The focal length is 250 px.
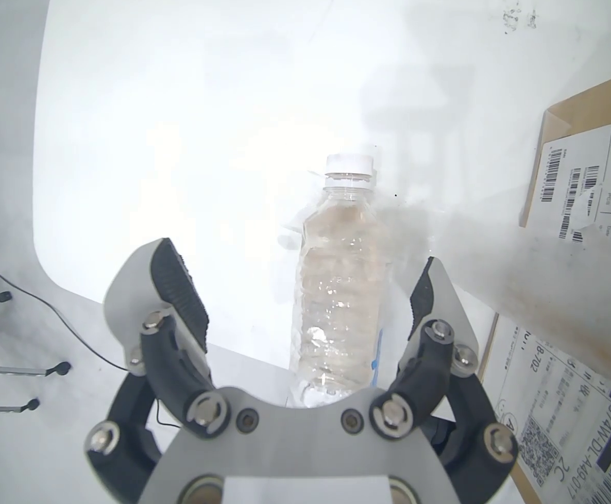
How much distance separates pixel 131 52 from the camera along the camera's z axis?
7.57 inches

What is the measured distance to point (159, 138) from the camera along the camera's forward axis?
20.6 centimetres

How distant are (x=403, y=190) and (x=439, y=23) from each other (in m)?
0.116

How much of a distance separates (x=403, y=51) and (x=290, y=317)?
8.80 inches

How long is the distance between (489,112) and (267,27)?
0.567 feet

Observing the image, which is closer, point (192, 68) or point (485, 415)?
point (485, 415)

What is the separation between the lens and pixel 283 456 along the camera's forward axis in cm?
5.2

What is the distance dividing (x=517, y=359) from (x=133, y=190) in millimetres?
335

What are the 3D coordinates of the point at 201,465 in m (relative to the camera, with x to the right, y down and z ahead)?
(-0.023, 0.046, 0.051)

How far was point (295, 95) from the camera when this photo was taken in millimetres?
181

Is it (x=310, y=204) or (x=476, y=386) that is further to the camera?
(x=310, y=204)

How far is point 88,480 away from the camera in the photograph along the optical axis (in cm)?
131.9

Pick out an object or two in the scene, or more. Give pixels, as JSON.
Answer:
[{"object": "clear water bottle", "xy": [342, 291]}]

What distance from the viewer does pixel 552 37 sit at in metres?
0.145

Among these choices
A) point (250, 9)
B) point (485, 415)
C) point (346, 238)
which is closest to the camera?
point (485, 415)

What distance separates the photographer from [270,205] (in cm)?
20.3

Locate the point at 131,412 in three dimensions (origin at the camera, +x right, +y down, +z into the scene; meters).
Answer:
(-0.050, 0.045, 0.066)

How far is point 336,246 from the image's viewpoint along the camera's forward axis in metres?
0.147
